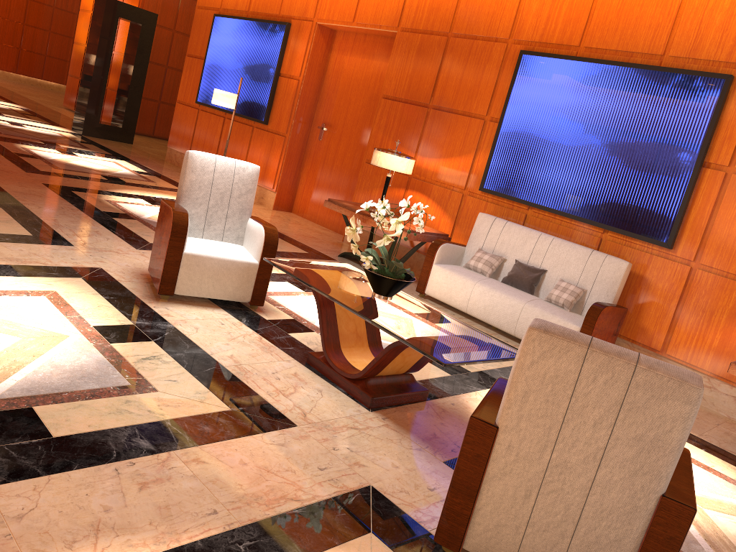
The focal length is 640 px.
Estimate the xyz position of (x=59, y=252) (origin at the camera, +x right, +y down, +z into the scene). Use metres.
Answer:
(-2.24, 0.02, 4.61)

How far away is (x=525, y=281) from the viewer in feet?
18.9

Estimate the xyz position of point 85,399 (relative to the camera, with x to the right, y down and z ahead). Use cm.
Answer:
(-121, 64, 273)

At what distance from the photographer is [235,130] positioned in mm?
9770

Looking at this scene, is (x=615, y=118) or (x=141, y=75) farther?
(x=141, y=75)

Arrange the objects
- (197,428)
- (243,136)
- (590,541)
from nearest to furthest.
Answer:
(590,541), (197,428), (243,136)

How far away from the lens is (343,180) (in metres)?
8.61

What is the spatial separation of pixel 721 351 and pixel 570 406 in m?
3.71

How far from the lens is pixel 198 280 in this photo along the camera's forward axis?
13.9 ft

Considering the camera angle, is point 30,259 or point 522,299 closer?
point 30,259

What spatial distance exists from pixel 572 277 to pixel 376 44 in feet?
14.2

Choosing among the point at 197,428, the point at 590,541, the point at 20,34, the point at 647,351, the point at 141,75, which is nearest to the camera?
the point at 590,541

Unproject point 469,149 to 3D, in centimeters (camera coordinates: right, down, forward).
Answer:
(108, -107, 679)

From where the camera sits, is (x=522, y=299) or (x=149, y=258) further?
(x=522, y=299)

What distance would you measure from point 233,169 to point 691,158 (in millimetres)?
3676

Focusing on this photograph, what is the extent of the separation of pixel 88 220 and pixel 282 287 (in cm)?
196

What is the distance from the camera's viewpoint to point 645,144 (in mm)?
5481

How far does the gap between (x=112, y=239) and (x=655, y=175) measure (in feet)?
15.1

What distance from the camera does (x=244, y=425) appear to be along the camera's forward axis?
113 inches

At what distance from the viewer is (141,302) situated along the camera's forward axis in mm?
4065

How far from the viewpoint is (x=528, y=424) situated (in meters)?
2.11

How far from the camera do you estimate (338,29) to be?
8717 millimetres

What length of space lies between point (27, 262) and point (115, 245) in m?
0.99
